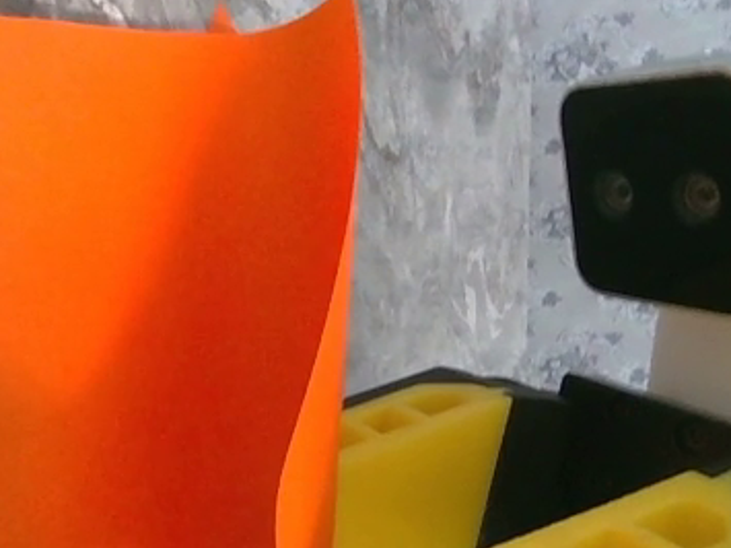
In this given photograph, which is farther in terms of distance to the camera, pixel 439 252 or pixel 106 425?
pixel 439 252

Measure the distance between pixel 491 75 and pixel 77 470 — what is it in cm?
36.0

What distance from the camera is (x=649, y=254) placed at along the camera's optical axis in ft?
0.509

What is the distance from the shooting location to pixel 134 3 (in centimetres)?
11.4

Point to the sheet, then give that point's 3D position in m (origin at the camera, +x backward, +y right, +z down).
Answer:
(112,312), at (-0.098, -0.032, 0.005)

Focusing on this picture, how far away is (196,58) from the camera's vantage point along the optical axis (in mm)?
116

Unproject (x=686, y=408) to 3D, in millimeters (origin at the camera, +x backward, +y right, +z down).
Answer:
(-154, 58, 25)

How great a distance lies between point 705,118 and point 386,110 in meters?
0.113

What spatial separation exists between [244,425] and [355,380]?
106 mm

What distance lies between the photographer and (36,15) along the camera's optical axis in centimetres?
9.4

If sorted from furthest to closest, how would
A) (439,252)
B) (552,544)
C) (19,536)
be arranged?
1. (439,252)
2. (552,544)
3. (19,536)

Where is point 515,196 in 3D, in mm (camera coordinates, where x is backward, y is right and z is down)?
(-519, 91, -47)

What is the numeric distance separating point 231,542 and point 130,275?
4.0 centimetres

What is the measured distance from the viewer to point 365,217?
22.2 centimetres

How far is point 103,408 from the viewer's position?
9.6 cm

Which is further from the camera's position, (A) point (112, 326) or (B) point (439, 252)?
(B) point (439, 252)

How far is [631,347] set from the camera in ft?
2.085

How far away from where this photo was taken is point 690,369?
166 mm
